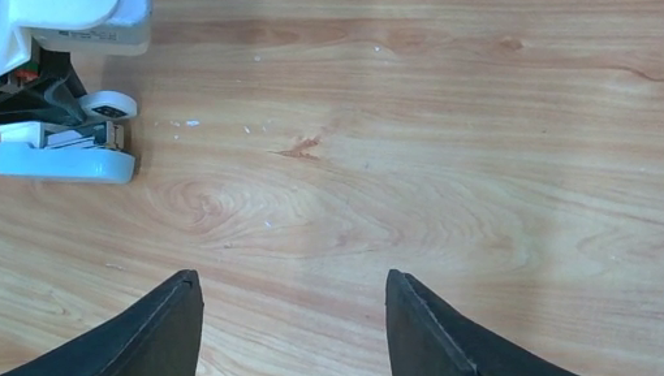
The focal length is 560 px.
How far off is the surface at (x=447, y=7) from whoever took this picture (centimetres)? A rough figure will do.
28 cm or so.
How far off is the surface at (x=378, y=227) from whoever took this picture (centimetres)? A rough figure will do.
28 cm or so.
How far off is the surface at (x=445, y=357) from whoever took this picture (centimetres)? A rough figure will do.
9 cm or so.
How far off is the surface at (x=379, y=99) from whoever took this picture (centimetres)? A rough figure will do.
28 cm or so.
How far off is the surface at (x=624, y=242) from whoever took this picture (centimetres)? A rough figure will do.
24 cm or so.
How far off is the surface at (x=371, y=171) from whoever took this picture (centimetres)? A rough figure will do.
28 cm or so.
